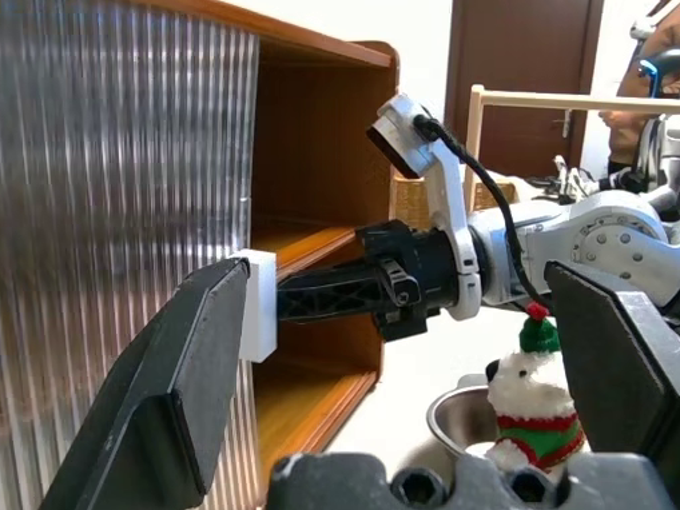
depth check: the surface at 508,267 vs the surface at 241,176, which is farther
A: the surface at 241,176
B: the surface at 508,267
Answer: B
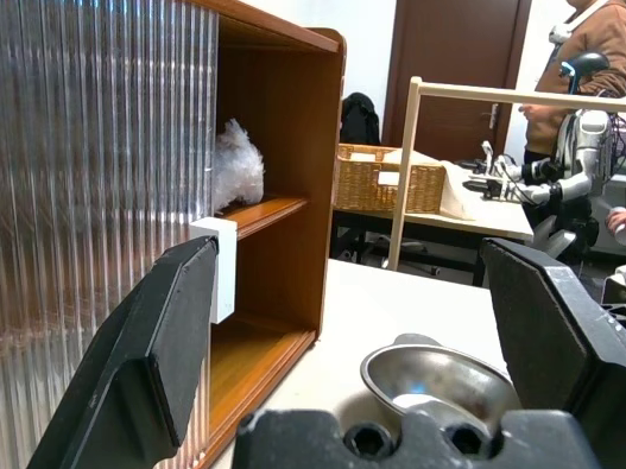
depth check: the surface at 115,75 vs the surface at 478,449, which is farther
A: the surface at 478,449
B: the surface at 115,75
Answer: B
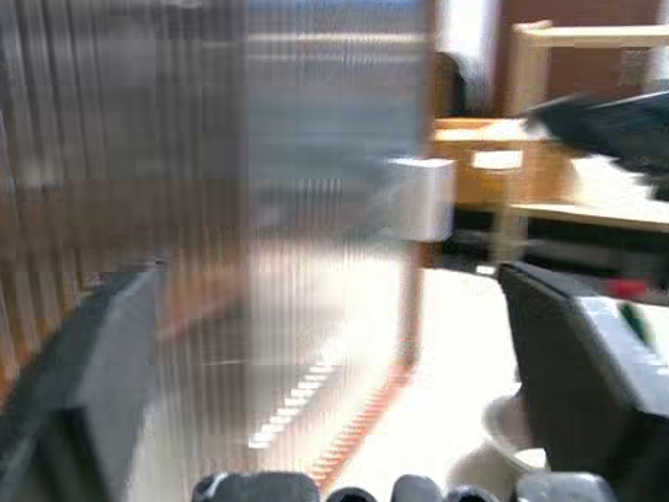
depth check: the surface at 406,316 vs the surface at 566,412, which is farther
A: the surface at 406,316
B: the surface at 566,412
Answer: A
